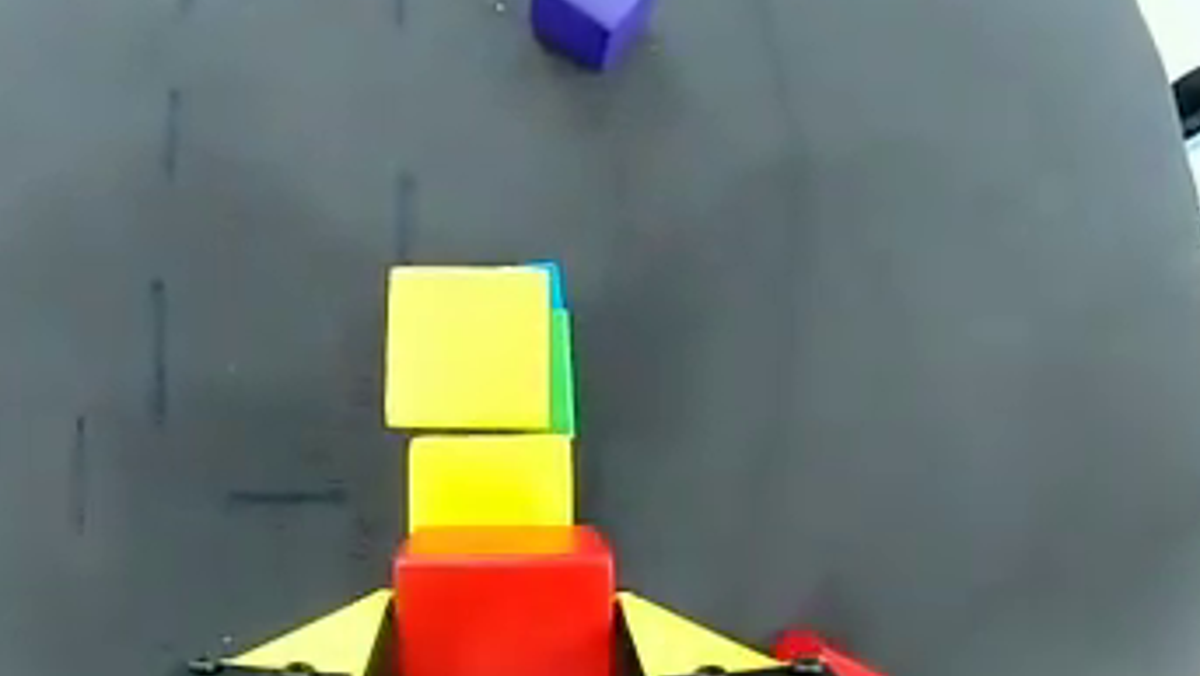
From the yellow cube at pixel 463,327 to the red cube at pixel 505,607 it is 2 inches.
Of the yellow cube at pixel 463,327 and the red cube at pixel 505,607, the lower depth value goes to the red cube.
